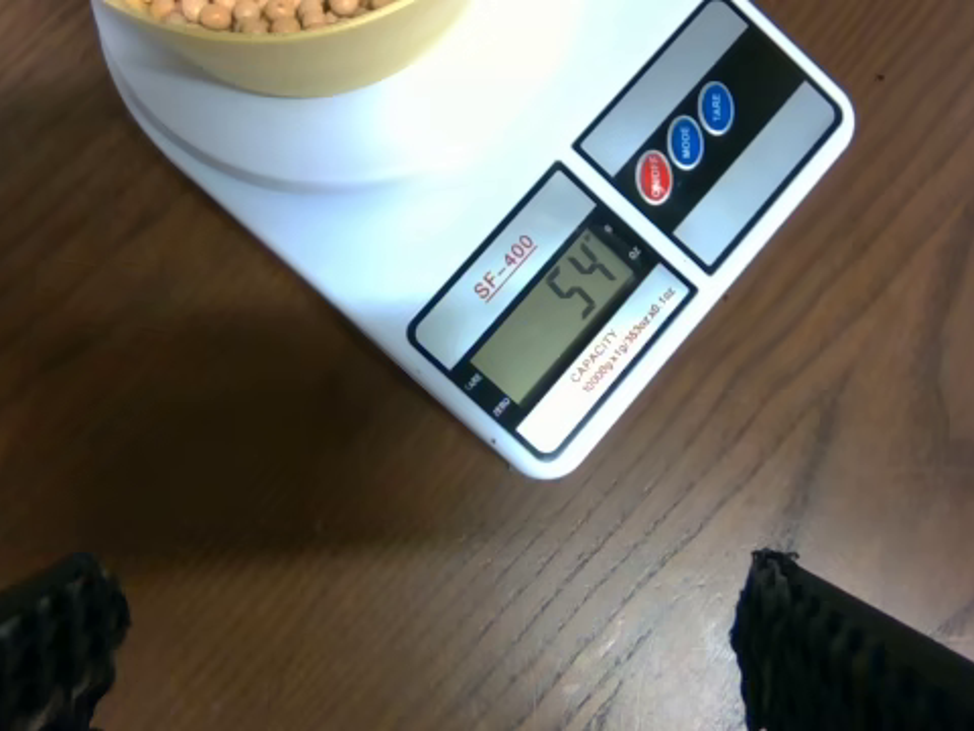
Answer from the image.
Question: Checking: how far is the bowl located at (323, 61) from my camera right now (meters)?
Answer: Maybe 0.148 m.

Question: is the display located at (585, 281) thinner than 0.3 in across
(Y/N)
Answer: N

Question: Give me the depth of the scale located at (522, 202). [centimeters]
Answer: It's about 18.7 cm away.

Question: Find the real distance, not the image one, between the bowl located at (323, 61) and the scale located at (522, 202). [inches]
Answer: 2.6 in

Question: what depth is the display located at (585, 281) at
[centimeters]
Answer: Roughly 18.7 cm.

